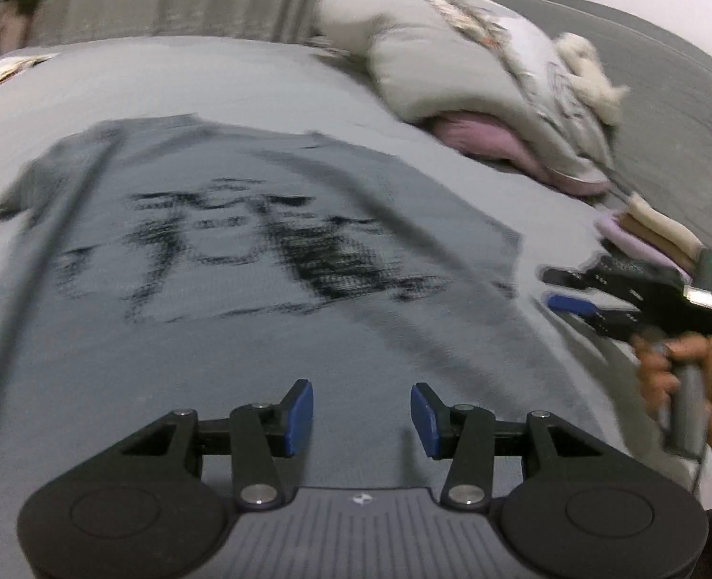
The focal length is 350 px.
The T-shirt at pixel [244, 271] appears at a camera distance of 226 mm.
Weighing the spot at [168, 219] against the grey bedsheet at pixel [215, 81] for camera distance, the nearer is the spot at [168, 219].
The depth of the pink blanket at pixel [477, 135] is 583 mm.
